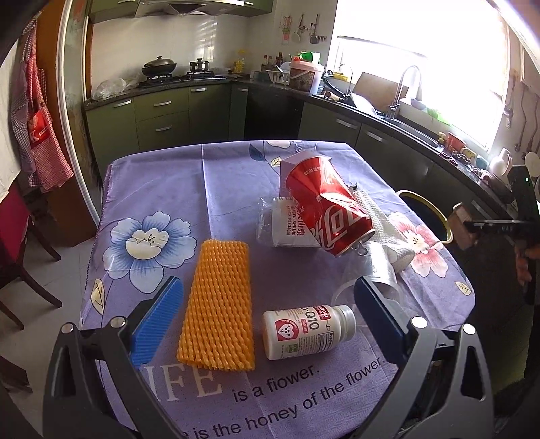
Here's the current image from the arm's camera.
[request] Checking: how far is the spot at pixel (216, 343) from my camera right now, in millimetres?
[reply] It's 153 mm away.
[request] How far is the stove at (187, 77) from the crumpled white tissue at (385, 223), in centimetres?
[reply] I'd say 202.2 cm.
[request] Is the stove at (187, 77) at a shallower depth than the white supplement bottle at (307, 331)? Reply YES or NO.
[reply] NO
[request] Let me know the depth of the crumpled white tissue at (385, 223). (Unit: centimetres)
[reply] 27.9 cm, roughly.
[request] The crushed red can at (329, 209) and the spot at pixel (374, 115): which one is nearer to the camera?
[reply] I'd say the crushed red can at (329, 209).
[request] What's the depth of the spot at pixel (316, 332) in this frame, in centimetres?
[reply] That's 15.7 cm.
